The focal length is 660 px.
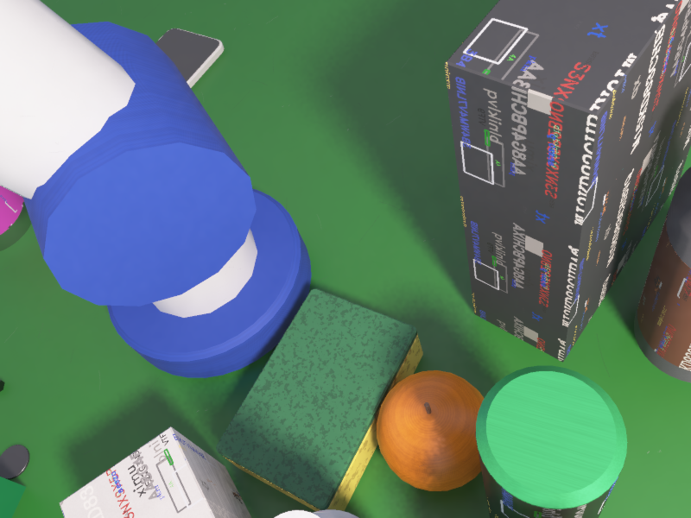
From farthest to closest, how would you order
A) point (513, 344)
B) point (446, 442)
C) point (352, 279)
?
point (352, 279) → point (513, 344) → point (446, 442)

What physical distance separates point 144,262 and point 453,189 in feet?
0.758

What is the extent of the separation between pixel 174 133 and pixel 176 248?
66 millimetres

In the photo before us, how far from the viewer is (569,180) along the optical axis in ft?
0.833

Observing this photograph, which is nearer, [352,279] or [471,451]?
[471,451]

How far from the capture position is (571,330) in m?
0.361

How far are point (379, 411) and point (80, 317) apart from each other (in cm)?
24.5

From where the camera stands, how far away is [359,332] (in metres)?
0.388

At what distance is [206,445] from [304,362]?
0.284 feet

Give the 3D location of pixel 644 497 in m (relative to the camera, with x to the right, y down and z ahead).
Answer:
(0.154, 0.123, 0.341)

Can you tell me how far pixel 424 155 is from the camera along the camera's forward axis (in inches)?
19.46

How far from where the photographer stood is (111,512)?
31.8 centimetres

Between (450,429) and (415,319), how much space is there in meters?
0.109

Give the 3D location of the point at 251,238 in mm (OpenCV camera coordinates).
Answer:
(-61, -13, 433)

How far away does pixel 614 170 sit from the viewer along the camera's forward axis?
274 millimetres

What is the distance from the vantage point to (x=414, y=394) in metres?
0.339

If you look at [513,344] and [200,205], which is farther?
[513,344]

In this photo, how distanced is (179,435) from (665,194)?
32.4cm

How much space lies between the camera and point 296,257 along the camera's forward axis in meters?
0.429

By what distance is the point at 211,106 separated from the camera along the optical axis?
1.889 feet

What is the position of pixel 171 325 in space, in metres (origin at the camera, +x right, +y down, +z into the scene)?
(-0.110, 0.042, 0.420)

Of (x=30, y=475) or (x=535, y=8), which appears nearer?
(x=535, y=8)

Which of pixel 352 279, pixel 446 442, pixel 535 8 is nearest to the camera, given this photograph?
pixel 535 8
